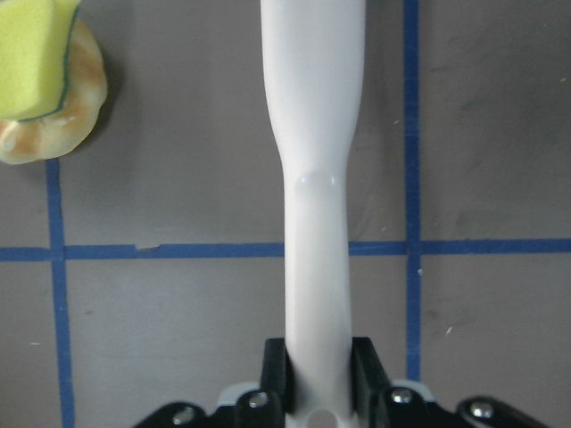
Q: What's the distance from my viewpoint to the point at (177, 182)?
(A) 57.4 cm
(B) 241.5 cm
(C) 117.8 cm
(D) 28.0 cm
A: (D)
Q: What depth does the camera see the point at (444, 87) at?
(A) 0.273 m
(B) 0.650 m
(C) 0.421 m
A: (A)
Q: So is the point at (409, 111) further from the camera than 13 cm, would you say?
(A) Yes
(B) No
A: (A)
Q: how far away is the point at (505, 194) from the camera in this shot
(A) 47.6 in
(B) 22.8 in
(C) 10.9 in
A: (C)
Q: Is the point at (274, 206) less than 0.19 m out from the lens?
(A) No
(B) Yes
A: (A)
